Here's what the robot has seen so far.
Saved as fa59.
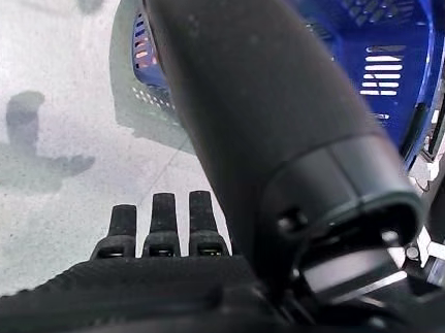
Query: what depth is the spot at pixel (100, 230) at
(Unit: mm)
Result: 556 millimetres
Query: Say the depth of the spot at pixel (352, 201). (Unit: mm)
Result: 51 millimetres
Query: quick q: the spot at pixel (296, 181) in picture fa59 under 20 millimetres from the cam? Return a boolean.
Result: False
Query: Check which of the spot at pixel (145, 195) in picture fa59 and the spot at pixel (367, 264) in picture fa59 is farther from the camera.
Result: The spot at pixel (145, 195) in picture fa59
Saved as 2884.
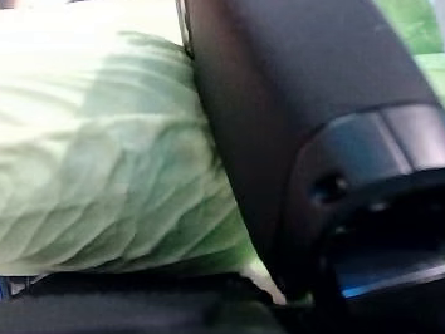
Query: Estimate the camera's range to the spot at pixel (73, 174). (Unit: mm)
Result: 81 millimetres
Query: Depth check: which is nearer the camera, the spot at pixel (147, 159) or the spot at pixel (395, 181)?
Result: The spot at pixel (395, 181)
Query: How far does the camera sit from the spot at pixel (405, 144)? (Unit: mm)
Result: 52 millimetres
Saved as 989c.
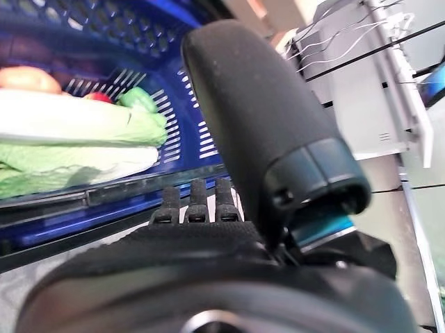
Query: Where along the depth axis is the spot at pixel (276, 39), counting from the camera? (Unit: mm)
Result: 425 millimetres
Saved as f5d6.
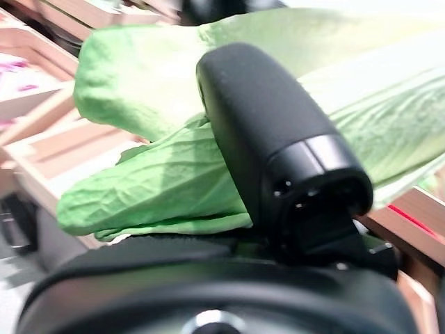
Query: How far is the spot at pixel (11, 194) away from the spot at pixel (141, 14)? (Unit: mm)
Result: 651 millimetres
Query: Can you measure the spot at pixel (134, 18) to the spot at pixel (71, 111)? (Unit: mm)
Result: 360 millimetres
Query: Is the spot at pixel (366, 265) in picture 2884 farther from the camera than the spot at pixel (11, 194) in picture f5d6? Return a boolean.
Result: False
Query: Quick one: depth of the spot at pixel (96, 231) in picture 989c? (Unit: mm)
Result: 182 millimetres
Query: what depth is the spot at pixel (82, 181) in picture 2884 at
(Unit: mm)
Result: 81 millimetres
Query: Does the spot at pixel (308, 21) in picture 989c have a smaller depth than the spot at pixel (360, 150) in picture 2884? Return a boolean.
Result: False
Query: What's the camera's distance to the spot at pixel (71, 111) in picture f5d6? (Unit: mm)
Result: 577 millimetres
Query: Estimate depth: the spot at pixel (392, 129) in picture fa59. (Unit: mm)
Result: 583 millimetres
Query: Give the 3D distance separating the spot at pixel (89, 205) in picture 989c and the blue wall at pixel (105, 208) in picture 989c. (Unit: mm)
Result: 15 millimetres
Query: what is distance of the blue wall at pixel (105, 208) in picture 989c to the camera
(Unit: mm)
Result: 193 millimetres
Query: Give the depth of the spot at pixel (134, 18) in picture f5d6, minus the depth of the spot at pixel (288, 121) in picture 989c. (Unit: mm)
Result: 611 millimetres
